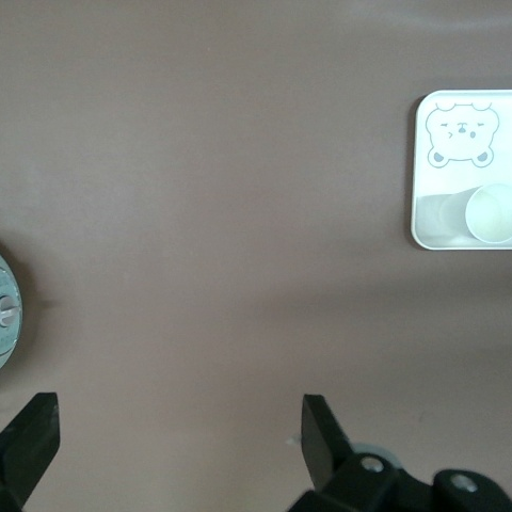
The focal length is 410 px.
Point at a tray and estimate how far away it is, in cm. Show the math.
Position in the image: (478, 157)
Edges: (477, 91), (477, 249)
Span in the image = 249 - 91 = 158 px
Real span ≈ 22.1 cm
Depth = focal length × real span / span in the image = 410 × 22.1 / 158 = 57.3 cm
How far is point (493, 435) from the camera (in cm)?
62.6
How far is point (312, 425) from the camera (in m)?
0.136
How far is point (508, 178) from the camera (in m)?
0.587
